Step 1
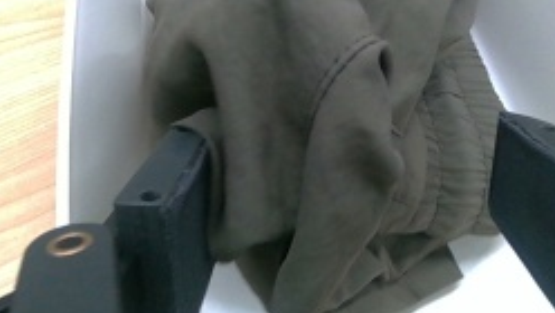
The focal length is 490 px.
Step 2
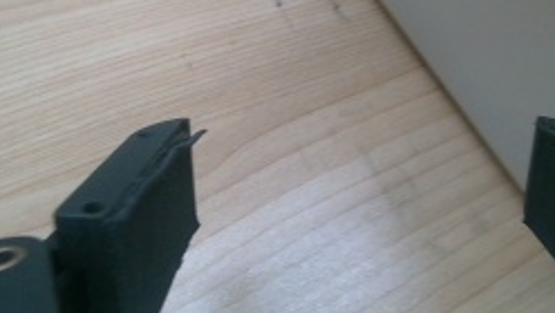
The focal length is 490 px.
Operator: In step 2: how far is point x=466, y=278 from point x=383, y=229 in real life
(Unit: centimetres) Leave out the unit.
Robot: 2.7
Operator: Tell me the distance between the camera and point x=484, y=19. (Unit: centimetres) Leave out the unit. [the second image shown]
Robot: 13.5
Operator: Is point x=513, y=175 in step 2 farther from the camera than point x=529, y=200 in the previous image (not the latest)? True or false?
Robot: True
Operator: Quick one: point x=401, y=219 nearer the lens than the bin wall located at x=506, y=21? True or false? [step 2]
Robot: False
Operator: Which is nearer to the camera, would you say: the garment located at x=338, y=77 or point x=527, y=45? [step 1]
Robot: garment located at x=338, y=77
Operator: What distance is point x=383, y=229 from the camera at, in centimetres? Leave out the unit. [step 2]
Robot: 14.9
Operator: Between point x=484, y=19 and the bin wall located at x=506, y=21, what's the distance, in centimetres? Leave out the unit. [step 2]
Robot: 1.5
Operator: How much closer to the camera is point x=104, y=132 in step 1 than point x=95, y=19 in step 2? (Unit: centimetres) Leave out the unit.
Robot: 3.1
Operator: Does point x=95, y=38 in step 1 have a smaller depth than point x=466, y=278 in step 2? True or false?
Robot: False
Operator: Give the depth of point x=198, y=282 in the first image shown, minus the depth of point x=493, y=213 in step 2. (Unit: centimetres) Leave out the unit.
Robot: -6.2
